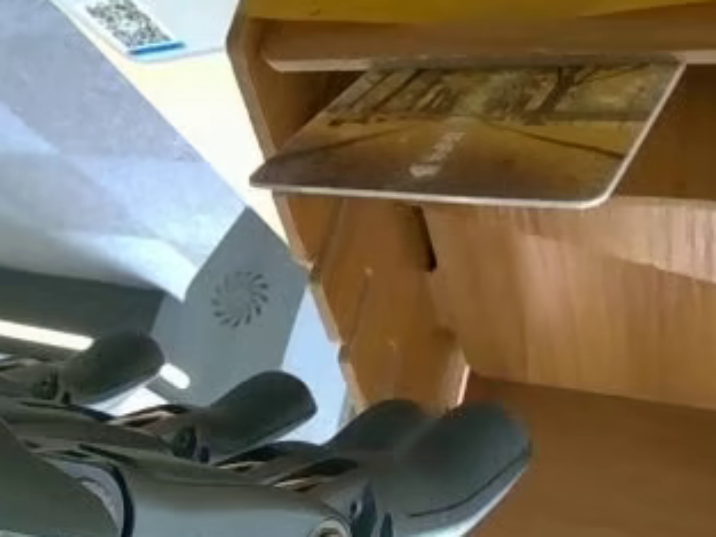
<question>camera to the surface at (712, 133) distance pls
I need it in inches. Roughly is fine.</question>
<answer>The depth is 7 inches.</answer>
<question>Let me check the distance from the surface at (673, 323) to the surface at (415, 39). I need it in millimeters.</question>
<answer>Somewhere around 119 millimeters.</answer>
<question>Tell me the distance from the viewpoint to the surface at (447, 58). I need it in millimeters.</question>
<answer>169 millimeters from the camera.</answer>
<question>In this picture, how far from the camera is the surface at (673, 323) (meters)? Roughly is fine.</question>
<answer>The camera is 0.25 meters from the surface at (673, 323).</answer>
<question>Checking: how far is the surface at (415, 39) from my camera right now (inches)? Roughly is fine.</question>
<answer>I'd say 7 inches.</answer>
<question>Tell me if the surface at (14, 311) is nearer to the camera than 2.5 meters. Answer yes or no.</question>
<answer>no</answer>
